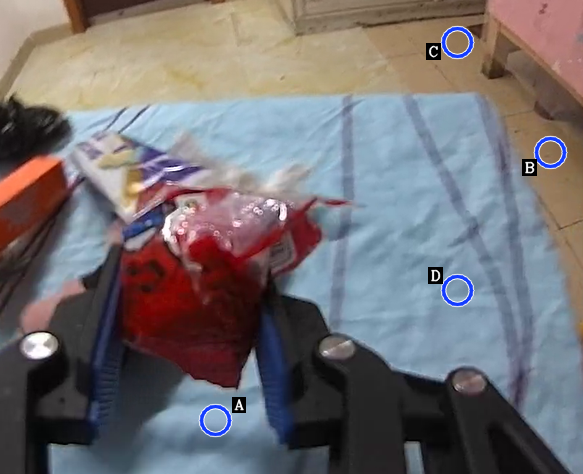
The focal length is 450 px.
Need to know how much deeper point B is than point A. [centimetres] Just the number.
115.5
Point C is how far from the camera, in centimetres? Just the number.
178.6
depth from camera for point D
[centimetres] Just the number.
19.6
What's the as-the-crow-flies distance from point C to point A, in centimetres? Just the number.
202.4
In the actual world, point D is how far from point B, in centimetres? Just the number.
141.3
